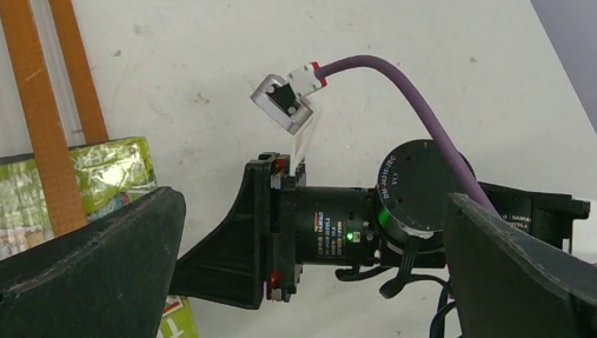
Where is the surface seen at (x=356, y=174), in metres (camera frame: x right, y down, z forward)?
(0.069, 0.006, 0.599)

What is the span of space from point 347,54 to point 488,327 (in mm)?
564

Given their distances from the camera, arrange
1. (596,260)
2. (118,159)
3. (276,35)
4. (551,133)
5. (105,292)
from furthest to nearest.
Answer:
(551,133) → (276,35) → (118,159) → (596,260) → (105,292)

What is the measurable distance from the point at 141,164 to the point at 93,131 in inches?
4.74

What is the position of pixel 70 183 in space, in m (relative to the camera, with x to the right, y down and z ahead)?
(-0.145, 0.009, 0.334)

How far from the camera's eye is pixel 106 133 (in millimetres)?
491

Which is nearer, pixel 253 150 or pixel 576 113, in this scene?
pixel 253 150

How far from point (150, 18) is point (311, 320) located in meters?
0.367

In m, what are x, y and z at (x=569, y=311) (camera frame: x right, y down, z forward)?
(0.038, 0.020, 0.070)

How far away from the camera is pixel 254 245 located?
0.343m

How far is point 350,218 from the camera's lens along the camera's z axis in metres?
0.343

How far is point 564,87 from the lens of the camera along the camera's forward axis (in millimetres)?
777

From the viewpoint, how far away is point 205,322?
0.497 meters

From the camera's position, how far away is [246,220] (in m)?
0.346

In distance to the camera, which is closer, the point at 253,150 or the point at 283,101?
the point at 283,101

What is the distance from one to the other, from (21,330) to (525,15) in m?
0.865

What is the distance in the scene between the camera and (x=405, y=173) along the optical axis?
28.8 cm

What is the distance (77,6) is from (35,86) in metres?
0.227

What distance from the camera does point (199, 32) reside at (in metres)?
0.575

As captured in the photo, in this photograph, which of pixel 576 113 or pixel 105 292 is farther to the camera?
pixel 576 113

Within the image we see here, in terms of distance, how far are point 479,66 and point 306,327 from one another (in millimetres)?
444

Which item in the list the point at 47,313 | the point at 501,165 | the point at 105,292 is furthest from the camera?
the point at 501,165

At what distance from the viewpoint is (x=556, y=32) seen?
82.1 centimetres
